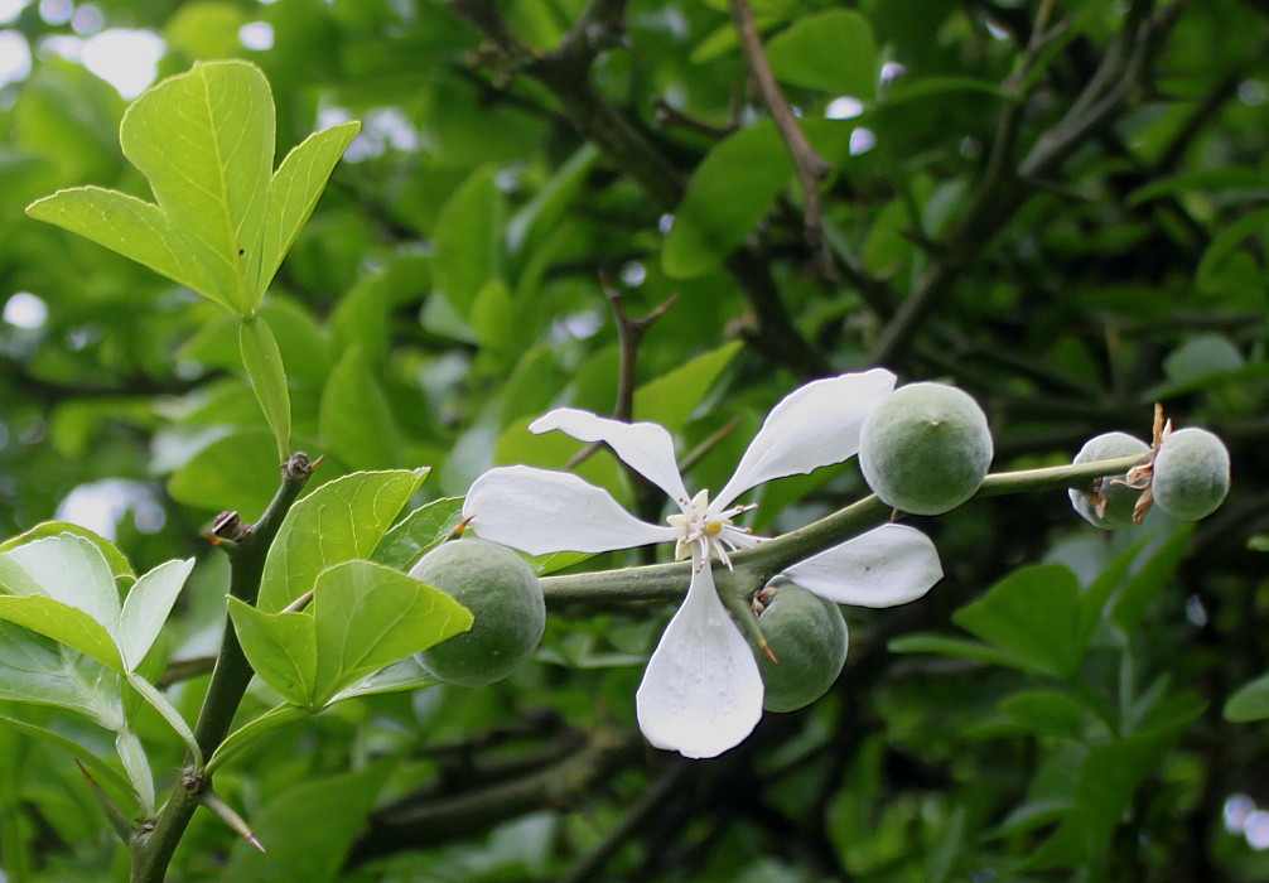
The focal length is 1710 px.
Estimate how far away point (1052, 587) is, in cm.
25.3
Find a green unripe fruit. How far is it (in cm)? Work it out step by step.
Position in the image: (488, 608)
Endpoints: (477, 539), (490, 683)
Size in the image = sqrt((490 - 477)**2 + (683 - 539)**2) = 145 px
Actual size ~ 1.6 cm
Depth = focal length * actual size / size in the image = 1710 * 1.6 / 145 = 18.9 cm
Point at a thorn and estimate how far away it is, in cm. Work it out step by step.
Position in the image: (109, 806)
Endpoints: (76, 758), (130, 840)
Size in the image = sqrt((130 - 76)**2 + (840 - 758)**2) = 98 px
Actual size ~ 1.1 cm
Depth = focal length * actual size / size in the image = 1710 * 1.1 / 98 = 19.2 cm
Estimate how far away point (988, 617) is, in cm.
25.5
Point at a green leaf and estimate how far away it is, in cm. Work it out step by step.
Position in the image: (204, 184)
Endpoints: (87, 237), (355, 124)
Size in the image = sqrt((355 - 87)**2 + (237 - 124)**2) = 291 px
Actual size ~ 3.3 cm
Depth = focal length * actual size / size in the image = 1710 * 3.3 / 291 = 19.4 cm
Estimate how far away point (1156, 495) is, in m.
0.184
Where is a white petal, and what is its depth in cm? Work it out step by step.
Position in the image: (553, 514)
Endpoints: (468, 496), (674, 534)
Size in the image = sqrt((674 - 468)**2 + (534 - 496)**2) = 209 px
Actual size ~ 2.4 cm
Depth = focal length * actual size / size in the image = 1710 * 2.4 / 209 = 19.6 cm
